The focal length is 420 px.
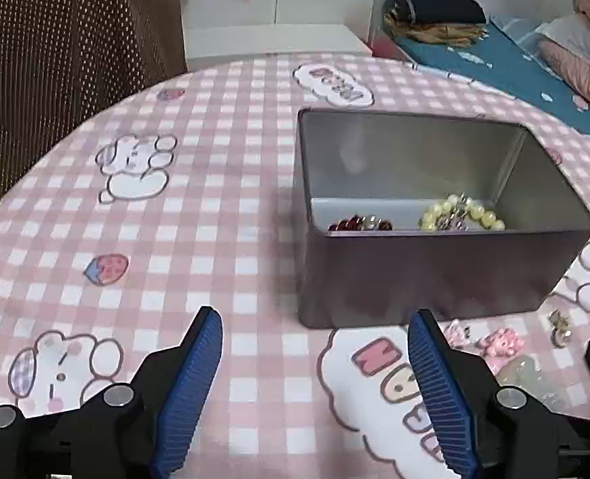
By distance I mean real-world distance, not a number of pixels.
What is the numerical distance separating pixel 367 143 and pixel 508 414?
0.607 ft

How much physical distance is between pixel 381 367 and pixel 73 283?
0.169 m

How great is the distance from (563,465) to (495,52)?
1.540 metres

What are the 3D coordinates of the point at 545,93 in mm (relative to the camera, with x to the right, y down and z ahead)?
(784, -450, 1069)

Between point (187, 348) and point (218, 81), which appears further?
point (218, 81)

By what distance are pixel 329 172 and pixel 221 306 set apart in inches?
4.00

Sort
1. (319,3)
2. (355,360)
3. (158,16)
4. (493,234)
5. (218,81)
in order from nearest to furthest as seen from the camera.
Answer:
(493,234)
(355,360)
(218,81)
(158,16)
(319,3)

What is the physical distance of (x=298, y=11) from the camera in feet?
4.438

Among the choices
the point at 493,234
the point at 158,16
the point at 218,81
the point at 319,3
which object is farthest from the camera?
the point at 319,3

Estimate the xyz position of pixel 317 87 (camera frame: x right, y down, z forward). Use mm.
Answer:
(21, -143, 371)

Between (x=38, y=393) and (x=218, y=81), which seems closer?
(x=38, y=393)

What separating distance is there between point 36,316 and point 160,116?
7.89 inches

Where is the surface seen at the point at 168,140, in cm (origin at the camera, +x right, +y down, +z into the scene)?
(-9.8, -7.5, 30.2)

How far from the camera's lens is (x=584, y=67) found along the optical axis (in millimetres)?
1074

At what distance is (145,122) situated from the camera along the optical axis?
0.319 metres

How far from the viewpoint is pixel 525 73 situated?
116.3 centimetres

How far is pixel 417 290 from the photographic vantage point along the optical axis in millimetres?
180

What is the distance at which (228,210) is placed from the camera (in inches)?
9.99

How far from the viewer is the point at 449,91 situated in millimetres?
387

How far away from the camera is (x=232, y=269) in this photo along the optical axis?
0.731 feet

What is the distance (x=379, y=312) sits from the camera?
0.627ft

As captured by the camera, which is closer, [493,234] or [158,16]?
[493,234]

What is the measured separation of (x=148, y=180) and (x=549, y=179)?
0.254 meters
